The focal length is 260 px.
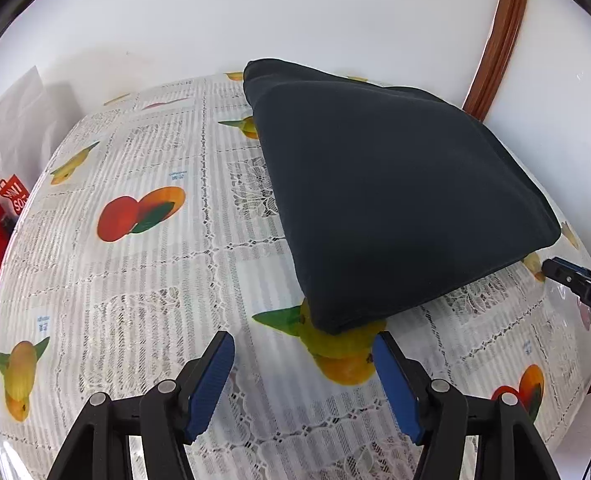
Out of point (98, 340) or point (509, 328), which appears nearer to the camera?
point (98, 340)

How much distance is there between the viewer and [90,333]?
0.367 ft

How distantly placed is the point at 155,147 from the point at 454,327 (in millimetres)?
314

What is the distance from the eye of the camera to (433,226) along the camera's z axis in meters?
0.148

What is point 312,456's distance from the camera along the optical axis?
0.288 feet

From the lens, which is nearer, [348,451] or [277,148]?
[348,451]

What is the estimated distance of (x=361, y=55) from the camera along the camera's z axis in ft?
1.452

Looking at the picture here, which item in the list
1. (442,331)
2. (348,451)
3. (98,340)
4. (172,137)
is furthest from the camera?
(172,137)

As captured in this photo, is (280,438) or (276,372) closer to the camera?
(280,438)

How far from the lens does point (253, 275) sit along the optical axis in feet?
0.488

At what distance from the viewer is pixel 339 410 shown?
0.103 meters

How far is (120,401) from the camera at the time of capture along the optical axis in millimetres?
60

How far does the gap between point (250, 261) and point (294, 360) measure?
0.215ft

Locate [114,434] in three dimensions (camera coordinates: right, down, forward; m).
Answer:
(-0.060, 0.060, 0.048)

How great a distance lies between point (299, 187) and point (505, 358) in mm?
193

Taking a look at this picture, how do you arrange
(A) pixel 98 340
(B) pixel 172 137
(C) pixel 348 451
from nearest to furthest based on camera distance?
(C) pixel 348 451
(A) pixel 98 340
(B) pixel 172 137

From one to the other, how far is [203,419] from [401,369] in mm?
72

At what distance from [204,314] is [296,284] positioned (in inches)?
2.21

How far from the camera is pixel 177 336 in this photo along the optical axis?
12.0 centimetres

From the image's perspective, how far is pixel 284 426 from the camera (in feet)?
0.318

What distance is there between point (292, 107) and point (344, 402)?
0.216 metres

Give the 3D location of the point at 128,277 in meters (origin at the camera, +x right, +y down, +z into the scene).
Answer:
(-0.109, 0.021, 0.139)

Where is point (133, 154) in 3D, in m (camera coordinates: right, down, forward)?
(-0.174, -0.097, 0.226)
